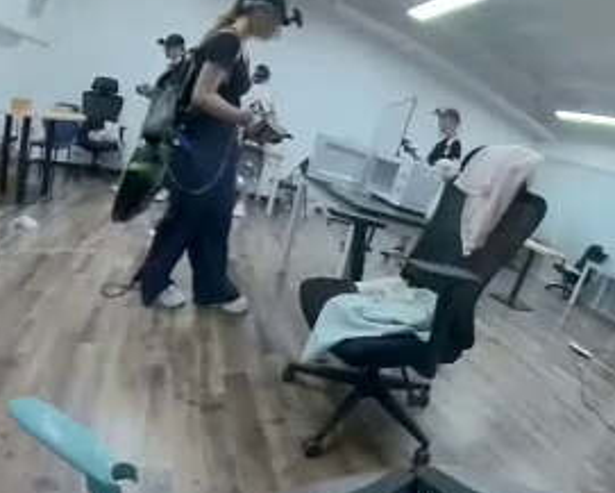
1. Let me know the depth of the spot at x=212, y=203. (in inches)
Approximately 68.7 in
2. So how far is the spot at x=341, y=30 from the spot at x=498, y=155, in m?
Approximately 4.333 m
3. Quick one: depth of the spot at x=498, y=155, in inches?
Approximately 44.2 in
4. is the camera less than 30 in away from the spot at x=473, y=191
Nope
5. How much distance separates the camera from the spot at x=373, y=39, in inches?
Approximately 181.9 in
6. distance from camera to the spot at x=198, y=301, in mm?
Approximately 1944 mm
